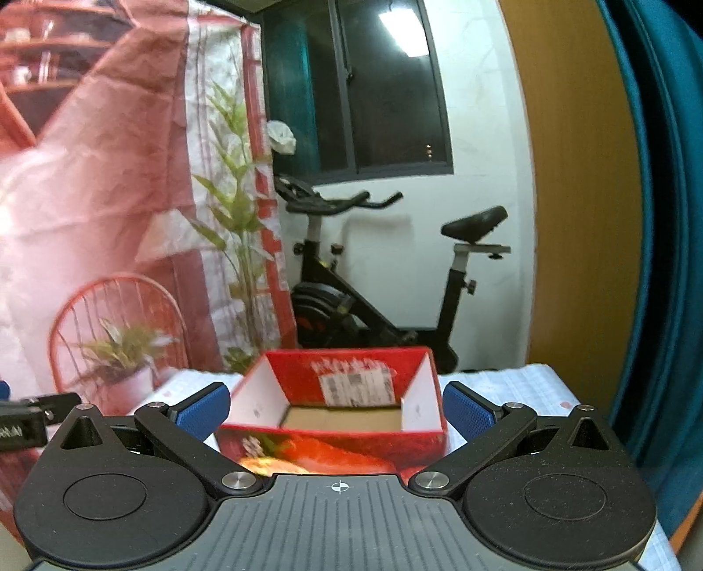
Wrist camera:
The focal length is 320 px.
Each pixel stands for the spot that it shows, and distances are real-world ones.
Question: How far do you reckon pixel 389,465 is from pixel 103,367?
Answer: Approx. 66.4cm

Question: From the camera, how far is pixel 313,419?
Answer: Approx. 59.0cm

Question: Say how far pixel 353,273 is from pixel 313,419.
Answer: Approx. 104.3cm

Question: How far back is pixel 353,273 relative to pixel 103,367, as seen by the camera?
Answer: Approx. 93.7cm

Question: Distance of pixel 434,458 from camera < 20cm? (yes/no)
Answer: No

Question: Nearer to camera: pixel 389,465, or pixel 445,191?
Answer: Pixel 389,465

